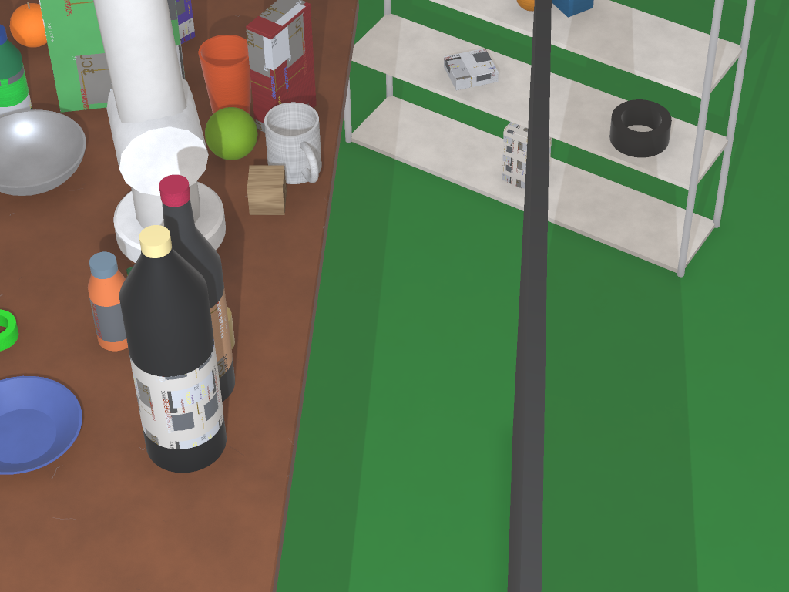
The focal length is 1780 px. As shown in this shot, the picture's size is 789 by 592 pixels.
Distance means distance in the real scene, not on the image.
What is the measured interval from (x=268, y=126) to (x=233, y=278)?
219 millimetres

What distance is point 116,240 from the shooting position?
216.5 centimetres

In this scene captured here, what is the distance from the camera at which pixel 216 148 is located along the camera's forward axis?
2.237m

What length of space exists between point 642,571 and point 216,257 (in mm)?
1350

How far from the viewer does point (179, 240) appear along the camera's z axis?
182.7 cm

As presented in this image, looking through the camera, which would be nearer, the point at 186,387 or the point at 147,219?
the point at 186,387

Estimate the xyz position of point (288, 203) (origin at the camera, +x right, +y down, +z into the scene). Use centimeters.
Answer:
(-13.2, -11.4, 221.4)

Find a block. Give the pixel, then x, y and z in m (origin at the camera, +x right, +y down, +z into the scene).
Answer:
[266,190], at (-0.155, -0.129, 2.170)

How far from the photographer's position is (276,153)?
7.252 ft

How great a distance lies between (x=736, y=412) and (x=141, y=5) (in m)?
1.670

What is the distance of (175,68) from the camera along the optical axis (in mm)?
1981

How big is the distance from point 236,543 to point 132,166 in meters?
0.456

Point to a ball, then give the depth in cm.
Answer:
[231, 133], 222.5 cm

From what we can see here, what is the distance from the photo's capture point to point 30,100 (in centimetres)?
232.6

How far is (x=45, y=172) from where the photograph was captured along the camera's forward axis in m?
2.256

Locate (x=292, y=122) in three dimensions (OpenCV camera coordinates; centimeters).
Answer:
(-12.9, -21.9, 225.1)

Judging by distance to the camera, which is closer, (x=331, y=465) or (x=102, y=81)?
(x=102, y=81)

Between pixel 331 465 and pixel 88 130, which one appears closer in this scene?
pixel 88 130

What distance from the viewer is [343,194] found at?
142.92 inches
